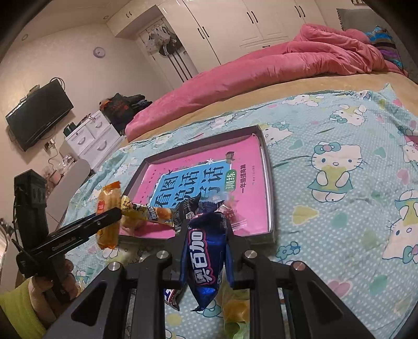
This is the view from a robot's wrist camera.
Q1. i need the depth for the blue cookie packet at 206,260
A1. about 8.7 cm

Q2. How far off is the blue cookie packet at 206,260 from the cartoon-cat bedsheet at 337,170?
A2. about 21.9 cm

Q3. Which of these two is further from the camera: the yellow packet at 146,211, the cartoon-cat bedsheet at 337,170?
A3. the yellow packet

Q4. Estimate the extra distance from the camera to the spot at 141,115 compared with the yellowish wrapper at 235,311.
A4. about 73.0 cm

